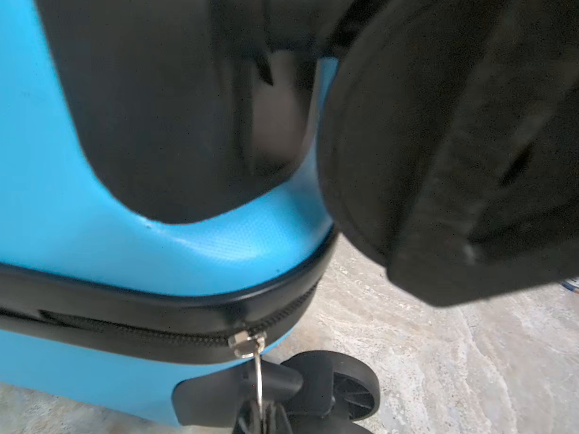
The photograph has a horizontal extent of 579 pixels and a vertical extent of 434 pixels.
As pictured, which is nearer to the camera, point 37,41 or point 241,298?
point 37,41

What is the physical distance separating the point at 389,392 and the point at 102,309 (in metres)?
0.226

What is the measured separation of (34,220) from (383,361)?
0.257m

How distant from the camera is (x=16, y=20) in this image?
4.7 cm

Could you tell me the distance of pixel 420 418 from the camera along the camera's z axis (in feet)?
0.758

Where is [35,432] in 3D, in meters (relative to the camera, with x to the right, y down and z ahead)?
(-0.153, 0.121, 0.169)

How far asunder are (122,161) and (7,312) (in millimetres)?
71

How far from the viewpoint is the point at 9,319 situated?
88mm

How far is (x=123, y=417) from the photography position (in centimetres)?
18.5

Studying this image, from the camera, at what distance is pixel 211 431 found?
0.628ft

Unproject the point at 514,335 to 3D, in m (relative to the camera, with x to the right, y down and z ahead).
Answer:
(0.205, 0.103, 0.310)

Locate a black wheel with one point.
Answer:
[337, 423]

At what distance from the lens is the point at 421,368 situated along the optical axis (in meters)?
0.260

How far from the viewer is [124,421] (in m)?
0.184

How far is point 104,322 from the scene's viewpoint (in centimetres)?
8.4

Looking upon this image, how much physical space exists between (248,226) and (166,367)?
6.6cm

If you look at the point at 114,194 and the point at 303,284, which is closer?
the point at 114,194
